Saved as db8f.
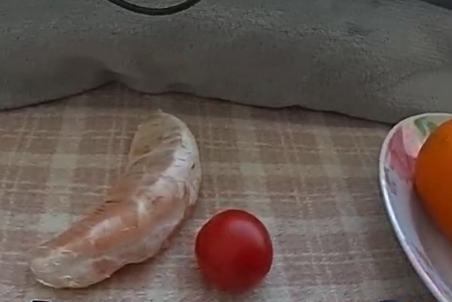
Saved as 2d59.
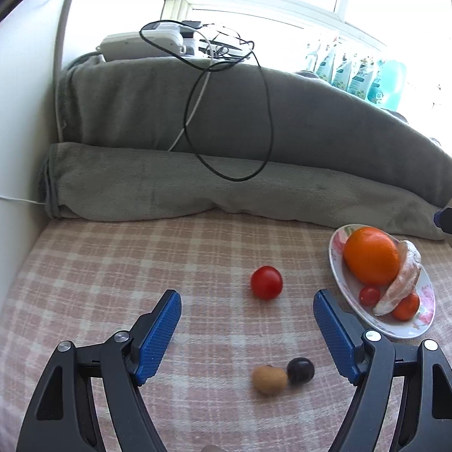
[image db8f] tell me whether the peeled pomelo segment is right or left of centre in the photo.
left
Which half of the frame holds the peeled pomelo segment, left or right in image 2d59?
right
